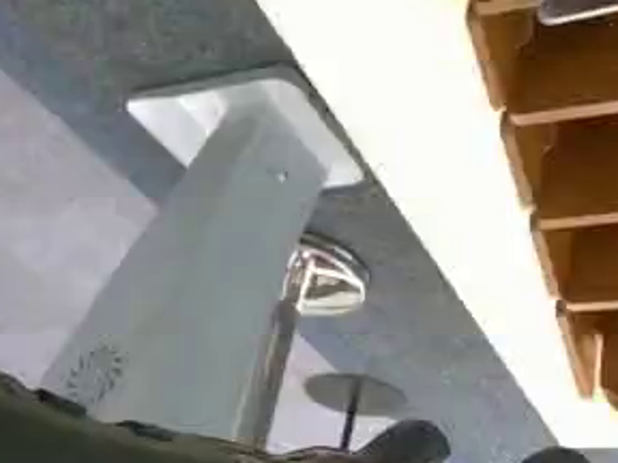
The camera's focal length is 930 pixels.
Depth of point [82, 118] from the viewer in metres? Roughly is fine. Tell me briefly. It's roughly 1.8m from the lens.
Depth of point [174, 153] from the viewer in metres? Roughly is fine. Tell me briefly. It's roughly 1.7m from the lens.
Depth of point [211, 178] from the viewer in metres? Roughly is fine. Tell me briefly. It's roughly 1.5m from the lens.
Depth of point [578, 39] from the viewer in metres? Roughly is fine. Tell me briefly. It's roughly 0.2m from the lens.
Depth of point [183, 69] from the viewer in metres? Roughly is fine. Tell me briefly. It's roughly 1.6m from the lens.
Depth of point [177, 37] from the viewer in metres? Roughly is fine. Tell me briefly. It's roughly 1.5m from the lens.
